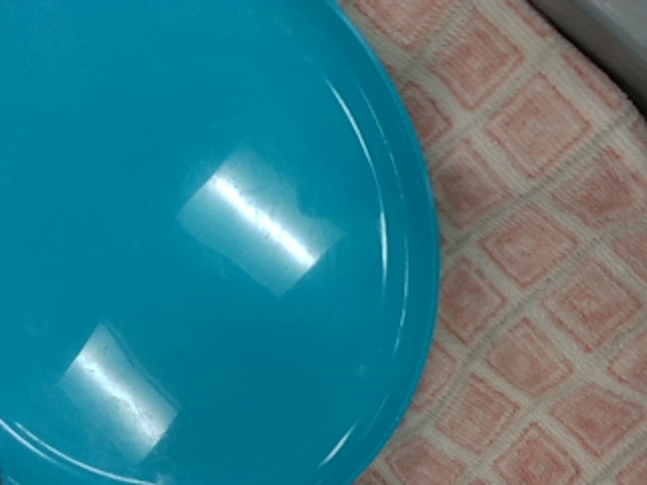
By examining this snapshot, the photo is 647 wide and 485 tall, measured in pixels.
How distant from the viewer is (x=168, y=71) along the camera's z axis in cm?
16.1

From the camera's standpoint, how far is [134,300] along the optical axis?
17.5 cm

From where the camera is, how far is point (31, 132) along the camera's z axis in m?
0.17

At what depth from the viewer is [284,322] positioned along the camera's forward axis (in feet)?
0.54

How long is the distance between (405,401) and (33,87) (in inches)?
5.14

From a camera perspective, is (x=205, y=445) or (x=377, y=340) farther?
(x=205, y=445)

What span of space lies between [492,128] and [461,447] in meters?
0.09

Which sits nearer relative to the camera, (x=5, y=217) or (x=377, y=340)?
(x=377, y=340)

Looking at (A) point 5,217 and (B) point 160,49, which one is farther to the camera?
(A) point 5,217

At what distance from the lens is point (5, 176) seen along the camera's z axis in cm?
17.8

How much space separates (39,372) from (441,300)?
122 millimetres

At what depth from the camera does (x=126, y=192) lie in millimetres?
170

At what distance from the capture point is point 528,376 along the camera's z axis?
0.526 ft

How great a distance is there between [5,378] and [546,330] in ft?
0.52

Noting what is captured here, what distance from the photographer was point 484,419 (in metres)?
0.17

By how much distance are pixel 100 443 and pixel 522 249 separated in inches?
5.31

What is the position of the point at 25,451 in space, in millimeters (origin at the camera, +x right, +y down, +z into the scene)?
(-95, 65, 193)

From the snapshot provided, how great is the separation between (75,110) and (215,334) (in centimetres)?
7.2

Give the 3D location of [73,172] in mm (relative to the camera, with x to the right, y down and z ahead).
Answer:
(-72, -19, 173)

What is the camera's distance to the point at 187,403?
17.7 cm

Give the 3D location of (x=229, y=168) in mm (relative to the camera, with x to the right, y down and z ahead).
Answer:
(-27, -19, 161)
